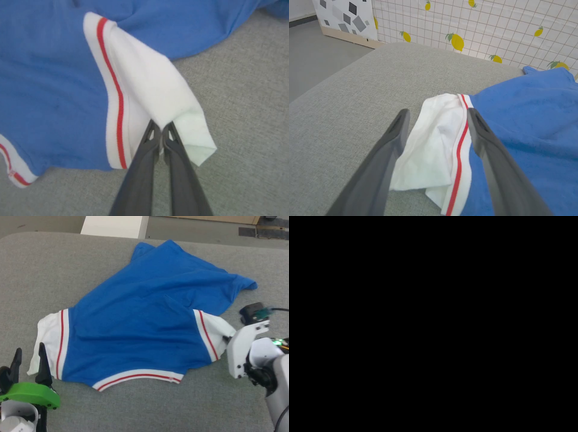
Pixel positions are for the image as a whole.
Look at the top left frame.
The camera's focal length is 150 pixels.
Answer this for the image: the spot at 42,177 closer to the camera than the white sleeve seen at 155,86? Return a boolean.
False
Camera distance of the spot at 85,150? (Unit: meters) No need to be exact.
0.13 m.
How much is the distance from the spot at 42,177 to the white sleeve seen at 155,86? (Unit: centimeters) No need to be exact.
13 cm.
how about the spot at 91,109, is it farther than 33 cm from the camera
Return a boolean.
False
